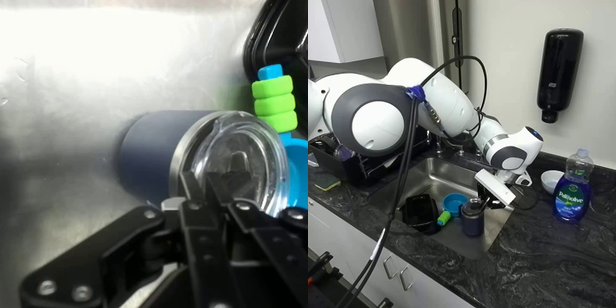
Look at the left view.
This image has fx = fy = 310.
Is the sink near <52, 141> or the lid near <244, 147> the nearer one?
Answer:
the lid
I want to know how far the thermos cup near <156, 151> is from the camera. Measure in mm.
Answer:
~217 mm
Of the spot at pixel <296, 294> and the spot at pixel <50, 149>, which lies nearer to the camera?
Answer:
the spot at pixel <296, 294>
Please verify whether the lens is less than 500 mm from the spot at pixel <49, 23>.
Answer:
yes
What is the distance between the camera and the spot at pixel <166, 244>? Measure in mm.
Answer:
~122 mm
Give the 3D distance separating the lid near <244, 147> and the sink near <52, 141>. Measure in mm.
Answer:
~149 mm
